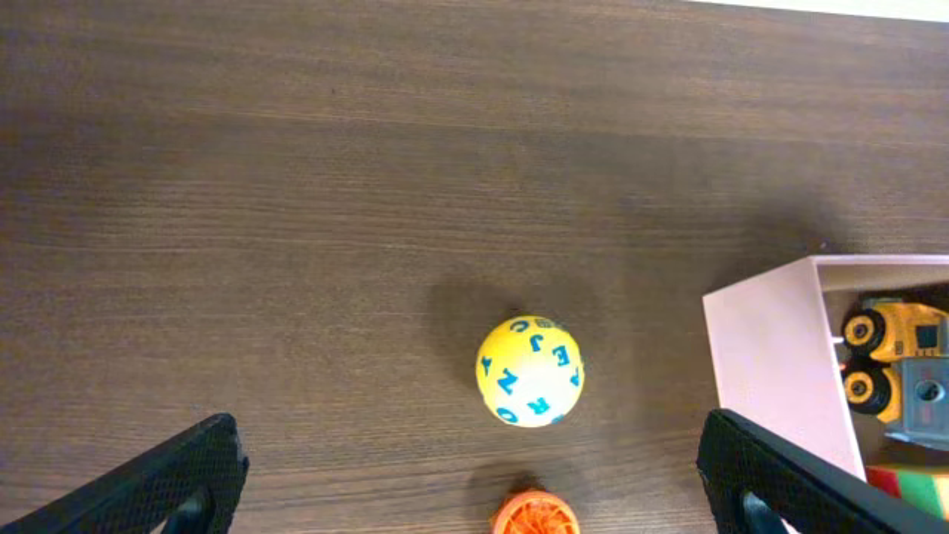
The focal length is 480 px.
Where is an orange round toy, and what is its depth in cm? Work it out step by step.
Location: (536, 512)
Endpoints: (500, 511), (571, 511)
Span in pixels = 571 - 500 = 71 px
Real span ≈ 4.3 cm
Depth = focal length × real span / span in pixels = 480 × 4.3 / 71 = 29.1 cm
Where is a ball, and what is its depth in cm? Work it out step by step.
Location: (528, 368)
Endpoints: (530, 316), (530, 426)
Span in pixels = 426 - 316 = 110 px
Real span ≈ 6.3 cm
Depth = focal length × real span / span in pixels = 480 × 6.3 / 110 = 27.5 cm
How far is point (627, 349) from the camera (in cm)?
34.9
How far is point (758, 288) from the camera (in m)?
0.309
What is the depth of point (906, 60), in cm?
46.9
